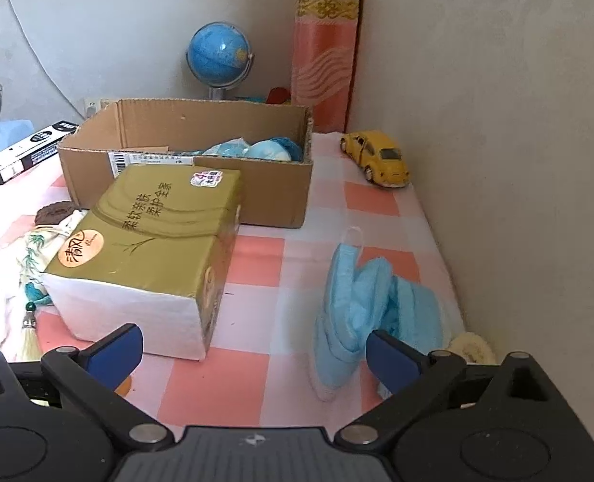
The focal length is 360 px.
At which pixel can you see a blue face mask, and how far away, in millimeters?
[359,297], 182 millimeters

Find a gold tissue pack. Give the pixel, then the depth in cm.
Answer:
[152, 245], 18.5 cm

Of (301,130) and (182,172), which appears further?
(301,130)

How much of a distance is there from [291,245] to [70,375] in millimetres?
233

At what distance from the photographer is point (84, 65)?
1.100 metres

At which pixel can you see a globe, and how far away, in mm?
(219,55), 948 mm

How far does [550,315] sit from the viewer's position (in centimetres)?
15.6

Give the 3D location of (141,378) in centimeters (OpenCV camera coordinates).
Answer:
(-8.9, 8.0, 18.2)

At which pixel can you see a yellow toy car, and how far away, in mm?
[378,158], 376 mm

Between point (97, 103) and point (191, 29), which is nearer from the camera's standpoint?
point (191, 29)

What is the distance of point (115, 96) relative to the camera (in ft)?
3.917

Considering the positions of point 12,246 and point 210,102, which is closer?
point 12,246

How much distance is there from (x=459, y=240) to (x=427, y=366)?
216mm

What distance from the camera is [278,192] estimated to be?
0.281 metres

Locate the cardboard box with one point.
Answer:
(191, 149)

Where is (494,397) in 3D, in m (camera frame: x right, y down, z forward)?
(0.045, 0.034, 0.066)

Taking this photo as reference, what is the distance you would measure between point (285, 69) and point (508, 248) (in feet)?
3.784

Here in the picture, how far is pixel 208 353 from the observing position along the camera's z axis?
8.01 inches

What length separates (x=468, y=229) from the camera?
0.265 metres

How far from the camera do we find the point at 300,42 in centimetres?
74.2

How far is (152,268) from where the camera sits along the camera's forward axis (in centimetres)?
17.2

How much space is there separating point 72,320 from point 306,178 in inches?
7.70
